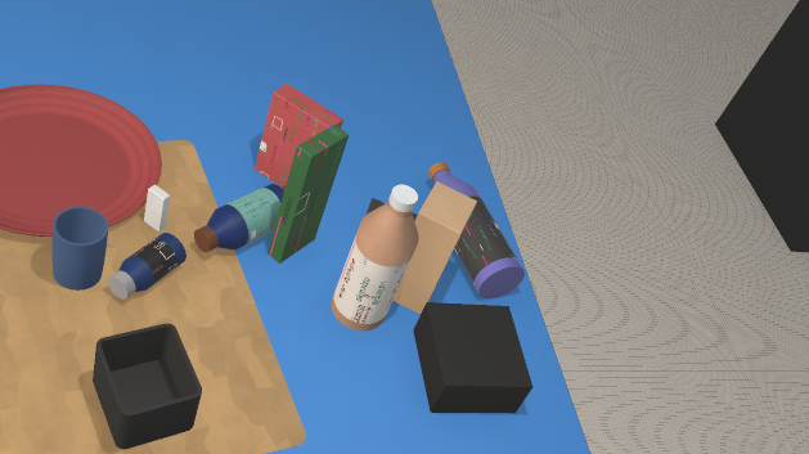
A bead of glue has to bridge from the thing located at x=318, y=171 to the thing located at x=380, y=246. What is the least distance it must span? approx. 0.08 m
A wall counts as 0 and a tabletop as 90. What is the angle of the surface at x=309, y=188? approx. 0 deg
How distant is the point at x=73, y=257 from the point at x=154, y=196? approx. 0.14 m
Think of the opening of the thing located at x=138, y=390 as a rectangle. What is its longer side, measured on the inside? approx. 0.09 m
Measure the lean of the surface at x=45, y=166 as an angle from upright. approx. 90 deg
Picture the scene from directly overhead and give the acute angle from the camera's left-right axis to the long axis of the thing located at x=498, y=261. approx. 67 deg
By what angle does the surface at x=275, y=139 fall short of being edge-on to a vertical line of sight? approx. 0 deg
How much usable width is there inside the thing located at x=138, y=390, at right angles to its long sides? approx. 0.07 m
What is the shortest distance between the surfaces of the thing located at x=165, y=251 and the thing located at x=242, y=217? approx. 0.03 m
